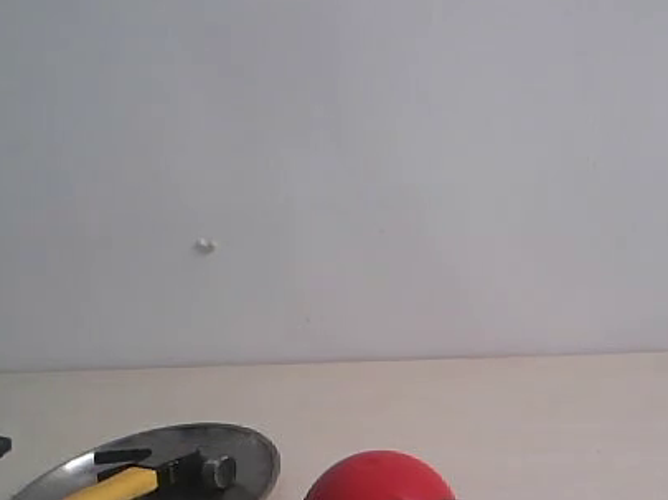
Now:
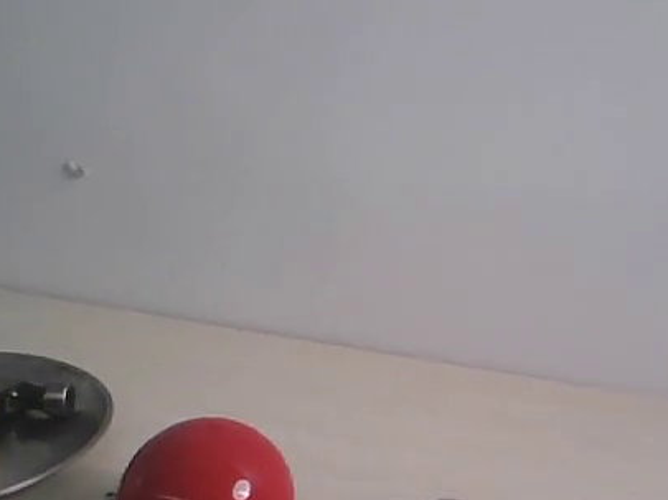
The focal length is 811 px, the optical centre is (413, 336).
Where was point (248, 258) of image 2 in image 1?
[375, 292]
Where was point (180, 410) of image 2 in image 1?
[339, 449]
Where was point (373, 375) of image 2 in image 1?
[517, 382]
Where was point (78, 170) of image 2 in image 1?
[208, 246]
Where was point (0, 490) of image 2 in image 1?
out of view
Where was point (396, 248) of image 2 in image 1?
[514, 252]
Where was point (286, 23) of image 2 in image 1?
[366, 63]
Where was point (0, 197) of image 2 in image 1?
[148, 284]
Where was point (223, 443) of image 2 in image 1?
[381, 473]
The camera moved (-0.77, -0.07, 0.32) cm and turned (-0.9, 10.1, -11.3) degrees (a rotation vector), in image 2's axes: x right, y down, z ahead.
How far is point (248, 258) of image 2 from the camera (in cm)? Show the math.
In image 1: (375, 292)
Lens distortion: small
With the camera's turn undone = (375, 292) rotated by (0.9, -10.1, 11.3) degrees = (241, 257)
Parallax in x = 241 - 248 = -7 px, too small to triangulate
Depth by eye: about 74.9 cm
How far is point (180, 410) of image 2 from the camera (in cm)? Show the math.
In image 1: (339, 449)
Lens distortion: small
With the camera's turn undone = (339, 449) rotated by (0.9, -10.1, 11.3) degrees = (172, 408)
Parallax in x = 172 - 180 = -8 px, too small to triangulate
Depth by eye: about 61.9 cm
